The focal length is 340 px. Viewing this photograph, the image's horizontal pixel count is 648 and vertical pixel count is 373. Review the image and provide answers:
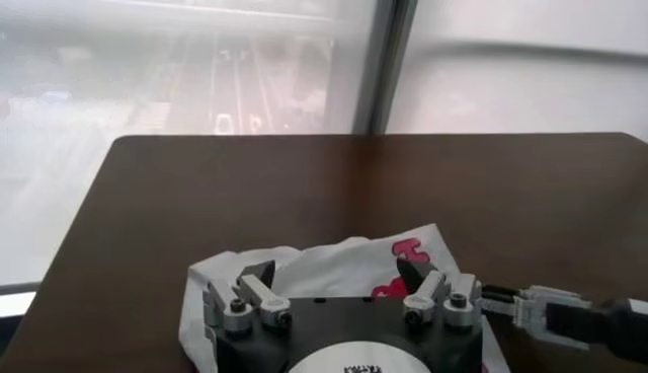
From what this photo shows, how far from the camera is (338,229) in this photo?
0.503 m

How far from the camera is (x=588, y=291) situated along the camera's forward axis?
0.460 meters

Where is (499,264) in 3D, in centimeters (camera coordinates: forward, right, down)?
(47.8, 25.3, 10.3)

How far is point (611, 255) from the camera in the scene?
51.7cm

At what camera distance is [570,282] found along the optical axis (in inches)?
18.37

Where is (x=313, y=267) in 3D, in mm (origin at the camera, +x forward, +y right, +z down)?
(422, -14, 95)

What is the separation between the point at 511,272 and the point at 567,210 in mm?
227

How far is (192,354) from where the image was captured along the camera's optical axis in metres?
0.332

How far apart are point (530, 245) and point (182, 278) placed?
1.659 ft

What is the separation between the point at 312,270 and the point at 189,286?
14.7cm

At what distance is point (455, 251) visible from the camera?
19.20 inches

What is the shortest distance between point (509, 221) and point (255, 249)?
41.7cm

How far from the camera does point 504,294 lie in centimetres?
38.3

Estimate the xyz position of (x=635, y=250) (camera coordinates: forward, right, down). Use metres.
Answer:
(0.533, 0.501, 0.094)

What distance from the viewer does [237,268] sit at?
41.3cm

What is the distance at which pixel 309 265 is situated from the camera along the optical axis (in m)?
0.423

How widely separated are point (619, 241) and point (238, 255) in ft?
1.993
